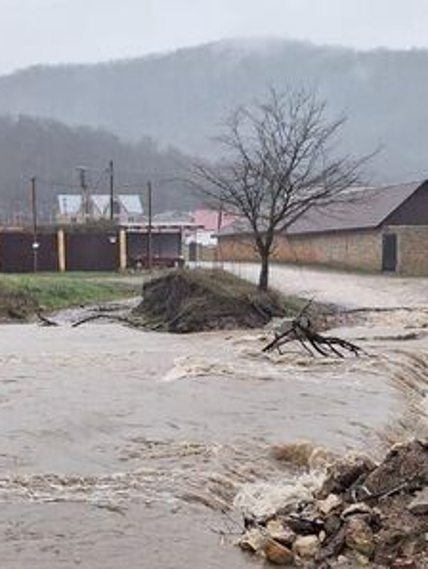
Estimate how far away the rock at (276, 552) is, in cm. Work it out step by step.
Edges: (262, 544), (294, 564)
True size: about 26.4 cm
Apparent size = sqrt((294 - 262)^2 + (564 - 544)^2) = 38 px
Focal length: about 920 px
Distance = focal length * true size / apparent size = 920 * 26.4 / 38 = 639.2 cm
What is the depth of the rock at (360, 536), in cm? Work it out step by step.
Edges: (359, 519), (359, 552)
True size: about 23.6 cm
Apparent size = 552 - 519 = 33 px
Distance = focal length * true size / apparent size = 920 * 23.6 / 33 = 657.9 cm
